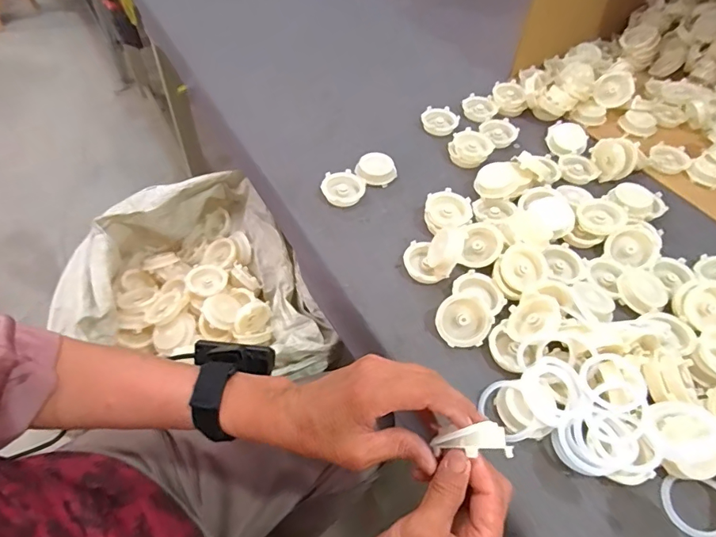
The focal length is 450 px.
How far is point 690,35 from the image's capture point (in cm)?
86.1

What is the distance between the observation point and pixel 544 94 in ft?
2.369

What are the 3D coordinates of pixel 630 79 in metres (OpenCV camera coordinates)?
(0.444, -0.308, 0.744)

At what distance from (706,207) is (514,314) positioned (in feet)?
1.260

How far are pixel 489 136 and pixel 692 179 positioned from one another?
303mm

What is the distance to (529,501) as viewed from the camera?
401 millimetres

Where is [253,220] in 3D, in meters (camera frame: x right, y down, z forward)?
(-0.177, -0.080, 0.756)

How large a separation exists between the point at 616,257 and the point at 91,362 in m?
0.586

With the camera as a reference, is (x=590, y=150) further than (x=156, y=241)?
No

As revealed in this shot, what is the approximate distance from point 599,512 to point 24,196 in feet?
6.189

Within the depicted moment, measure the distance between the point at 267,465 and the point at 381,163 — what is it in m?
0.422

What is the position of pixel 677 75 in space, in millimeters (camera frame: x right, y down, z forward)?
(587, -354, 839)

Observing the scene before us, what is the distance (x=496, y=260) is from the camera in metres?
0.536

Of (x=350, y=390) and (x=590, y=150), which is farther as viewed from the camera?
(x=590, y=150)

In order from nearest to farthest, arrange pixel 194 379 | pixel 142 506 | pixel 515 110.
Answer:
pixel 194 379 → pixel 142 506 → pixel 515 110

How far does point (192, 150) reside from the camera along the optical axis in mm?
1636

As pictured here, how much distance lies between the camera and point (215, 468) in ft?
1.557

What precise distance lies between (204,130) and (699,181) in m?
1.428

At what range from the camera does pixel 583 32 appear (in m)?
0.853

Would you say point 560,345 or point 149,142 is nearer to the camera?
point 560,345

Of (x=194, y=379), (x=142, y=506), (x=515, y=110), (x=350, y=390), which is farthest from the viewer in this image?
(x=515, y=110)

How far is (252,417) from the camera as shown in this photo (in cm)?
33.2

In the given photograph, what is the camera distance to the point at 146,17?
1095 mm
